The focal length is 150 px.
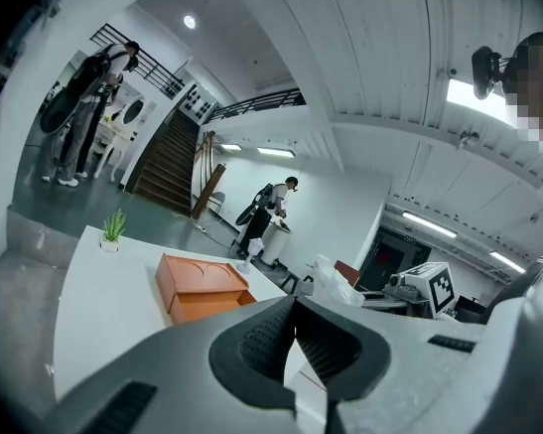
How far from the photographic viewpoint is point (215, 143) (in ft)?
17.098

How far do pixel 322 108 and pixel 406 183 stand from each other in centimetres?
203.7

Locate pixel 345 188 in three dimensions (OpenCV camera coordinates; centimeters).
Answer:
(146.1, -58.8, 272.3)

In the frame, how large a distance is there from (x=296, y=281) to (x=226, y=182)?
4.094 m

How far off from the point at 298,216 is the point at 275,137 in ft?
6.693

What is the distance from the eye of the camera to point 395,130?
1300 mm

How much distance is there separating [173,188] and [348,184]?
3.715m

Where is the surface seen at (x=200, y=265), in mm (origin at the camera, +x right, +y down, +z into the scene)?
(-224, 148, 435)

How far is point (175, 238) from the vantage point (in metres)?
1.847

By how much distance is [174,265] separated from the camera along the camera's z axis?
0.356 m

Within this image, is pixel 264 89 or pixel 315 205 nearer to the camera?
pixel 315 205

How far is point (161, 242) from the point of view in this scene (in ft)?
5.149

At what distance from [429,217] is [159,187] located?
18.684 feet

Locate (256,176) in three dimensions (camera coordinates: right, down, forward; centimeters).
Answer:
(-42.5, -113.8, 414.3)

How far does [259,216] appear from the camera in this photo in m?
2.589

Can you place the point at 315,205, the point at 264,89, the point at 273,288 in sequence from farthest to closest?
the point at 264,89 → the point at 315,205 → the point at 273,288

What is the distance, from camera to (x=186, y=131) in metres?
4.523

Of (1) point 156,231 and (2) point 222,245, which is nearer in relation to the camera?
(1) point 156,231

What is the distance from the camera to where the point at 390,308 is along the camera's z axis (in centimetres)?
15.7

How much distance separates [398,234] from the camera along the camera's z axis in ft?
12.083

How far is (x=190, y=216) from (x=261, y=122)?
2.475m

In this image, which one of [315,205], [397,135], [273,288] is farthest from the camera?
[315,205]

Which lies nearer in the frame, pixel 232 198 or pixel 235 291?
pixel 235 291
